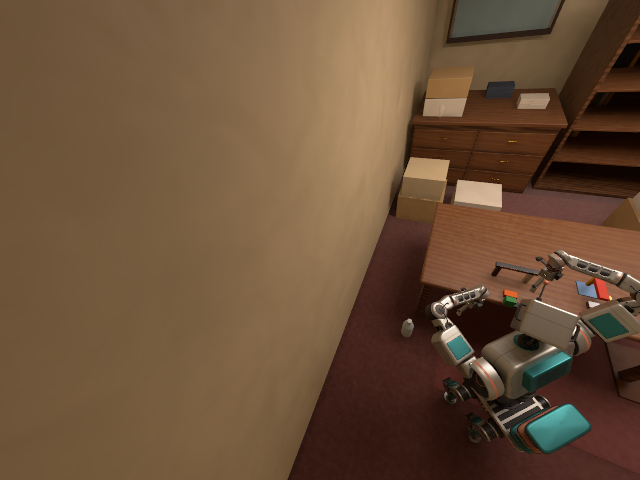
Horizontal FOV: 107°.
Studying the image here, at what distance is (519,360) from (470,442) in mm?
1201

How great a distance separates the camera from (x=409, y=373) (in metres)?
2.184

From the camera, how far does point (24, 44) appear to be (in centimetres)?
32.0

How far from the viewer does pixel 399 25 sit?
192.5 cm

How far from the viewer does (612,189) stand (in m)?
3.105

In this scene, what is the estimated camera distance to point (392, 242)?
319.4 centimetres

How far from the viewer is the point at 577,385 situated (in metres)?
1.930

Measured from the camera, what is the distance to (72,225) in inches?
15.88

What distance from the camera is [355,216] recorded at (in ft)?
6.493

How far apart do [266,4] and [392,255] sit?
2.762 meters

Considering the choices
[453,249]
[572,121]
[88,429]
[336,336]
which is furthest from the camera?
[572,121]

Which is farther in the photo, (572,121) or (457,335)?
(572,121)

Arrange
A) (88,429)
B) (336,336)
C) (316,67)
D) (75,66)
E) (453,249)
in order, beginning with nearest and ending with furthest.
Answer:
1. (75,66)
2. (88,429)
3. (316,67)
4. (453,249)
5. (336,336)

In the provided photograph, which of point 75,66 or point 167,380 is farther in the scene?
point 167,380

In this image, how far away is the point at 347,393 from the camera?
216.2cm

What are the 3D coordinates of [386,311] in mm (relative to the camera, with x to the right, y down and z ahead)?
(728, 783, 2596)

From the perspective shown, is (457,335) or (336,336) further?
(336,336)

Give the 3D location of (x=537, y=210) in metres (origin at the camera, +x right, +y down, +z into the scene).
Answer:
(2.874, -0.390, 3.131)

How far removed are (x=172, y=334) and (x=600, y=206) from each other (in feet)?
15.311

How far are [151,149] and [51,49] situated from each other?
0.575 ft

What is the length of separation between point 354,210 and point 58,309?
171.0 cm

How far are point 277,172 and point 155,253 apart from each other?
49.7cm

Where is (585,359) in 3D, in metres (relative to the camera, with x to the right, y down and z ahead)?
(2.276, 1.024, 2.031)
